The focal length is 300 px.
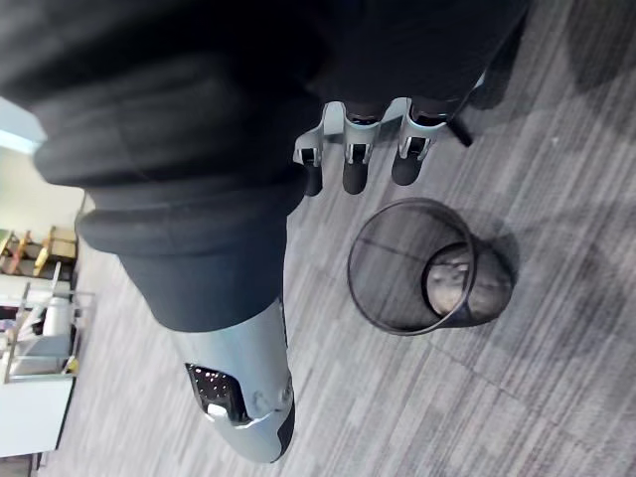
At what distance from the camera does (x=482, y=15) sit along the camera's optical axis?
6.2cm

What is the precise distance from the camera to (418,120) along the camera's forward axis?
9.9cm

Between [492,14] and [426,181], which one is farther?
[426,181]

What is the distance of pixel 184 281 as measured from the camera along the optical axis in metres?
0.060

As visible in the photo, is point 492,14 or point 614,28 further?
point 614,28

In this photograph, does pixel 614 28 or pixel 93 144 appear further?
pixel 614 28

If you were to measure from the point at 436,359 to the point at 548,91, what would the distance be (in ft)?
1.882

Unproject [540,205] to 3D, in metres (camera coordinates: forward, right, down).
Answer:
(0.551, 0.427, -0.081)

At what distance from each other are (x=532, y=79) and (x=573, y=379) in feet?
1.856

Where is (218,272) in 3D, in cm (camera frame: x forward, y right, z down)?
(6.1, -1.9, 0.5)

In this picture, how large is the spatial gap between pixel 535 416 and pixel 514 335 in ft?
0.434

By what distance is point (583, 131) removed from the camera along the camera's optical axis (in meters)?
0.522

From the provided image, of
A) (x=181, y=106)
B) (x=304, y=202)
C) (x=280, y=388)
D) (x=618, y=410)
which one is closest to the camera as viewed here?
(x=181, y=106)

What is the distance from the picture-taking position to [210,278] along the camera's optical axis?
2.40 inches

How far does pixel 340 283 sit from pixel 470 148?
0.463m

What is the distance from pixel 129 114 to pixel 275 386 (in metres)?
0.077

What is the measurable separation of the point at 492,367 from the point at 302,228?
0.681 meters

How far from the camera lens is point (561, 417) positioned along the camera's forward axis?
466mm

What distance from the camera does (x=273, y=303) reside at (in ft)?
0.257

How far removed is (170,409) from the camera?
1485 mm

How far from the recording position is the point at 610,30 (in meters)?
0.513

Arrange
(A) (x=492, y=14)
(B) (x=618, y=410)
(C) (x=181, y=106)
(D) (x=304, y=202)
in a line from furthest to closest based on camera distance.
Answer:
(D) (x=304, y=202)
(B) (x=618, y=410)
(A) (x=492, y=14)
(C) (x=181, y=106)

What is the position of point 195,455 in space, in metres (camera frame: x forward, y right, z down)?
(1.220, -0.470, 0.851)
